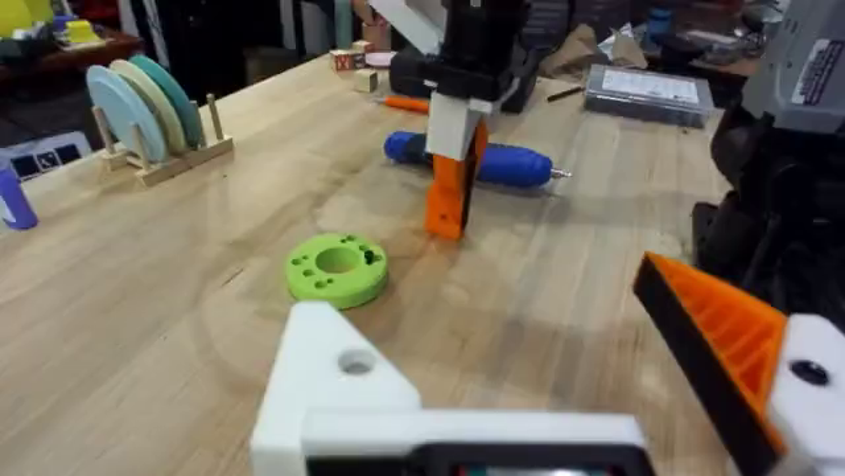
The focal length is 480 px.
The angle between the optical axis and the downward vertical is 54 deg.
